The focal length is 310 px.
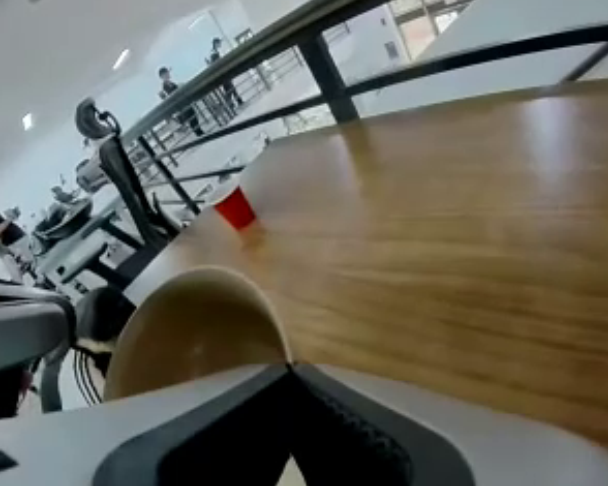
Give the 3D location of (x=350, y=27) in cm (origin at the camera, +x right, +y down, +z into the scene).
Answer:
(104.3, -457.2, 575.4)

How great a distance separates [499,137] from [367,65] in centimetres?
657.0

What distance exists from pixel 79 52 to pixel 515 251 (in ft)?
19.822

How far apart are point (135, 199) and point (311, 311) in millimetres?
1075

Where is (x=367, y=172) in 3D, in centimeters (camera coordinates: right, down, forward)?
(10.7, -11.8, 51.4)

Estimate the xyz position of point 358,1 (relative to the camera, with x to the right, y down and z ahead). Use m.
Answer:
(0.123, -0.512, 0.549)

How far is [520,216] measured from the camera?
296 mm

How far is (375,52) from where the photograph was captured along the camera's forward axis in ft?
19.044

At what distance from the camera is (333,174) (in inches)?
22.31

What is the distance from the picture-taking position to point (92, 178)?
3656 mm

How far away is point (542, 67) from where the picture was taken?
145.7cm

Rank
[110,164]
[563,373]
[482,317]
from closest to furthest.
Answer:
[563,373] < [482,317] < [110,164]

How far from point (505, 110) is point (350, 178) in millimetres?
286

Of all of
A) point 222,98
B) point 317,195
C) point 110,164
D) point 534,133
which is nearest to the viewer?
point 534,133

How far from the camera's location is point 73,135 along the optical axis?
4659mm

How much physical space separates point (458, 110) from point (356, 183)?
0.785 ft

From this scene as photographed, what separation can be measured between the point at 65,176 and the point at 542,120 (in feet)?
22.142

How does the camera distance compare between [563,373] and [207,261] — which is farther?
[207,261]

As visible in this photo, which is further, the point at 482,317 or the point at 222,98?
the point at 222,98

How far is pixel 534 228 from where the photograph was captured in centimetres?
27.7

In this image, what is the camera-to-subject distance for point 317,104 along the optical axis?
84.5 cm

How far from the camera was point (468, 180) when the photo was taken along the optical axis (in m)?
0.374

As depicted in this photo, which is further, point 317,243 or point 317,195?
point 317,195
